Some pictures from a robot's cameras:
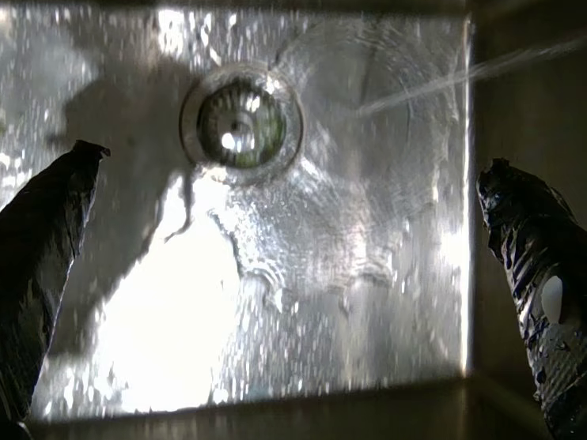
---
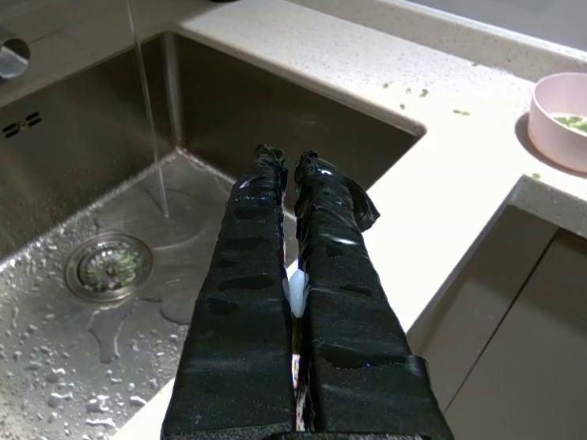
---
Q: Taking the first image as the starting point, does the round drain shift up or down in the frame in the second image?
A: down
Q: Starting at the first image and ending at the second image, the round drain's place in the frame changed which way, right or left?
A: left
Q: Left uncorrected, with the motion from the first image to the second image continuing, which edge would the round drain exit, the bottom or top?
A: bottom
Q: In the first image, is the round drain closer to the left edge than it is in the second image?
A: no
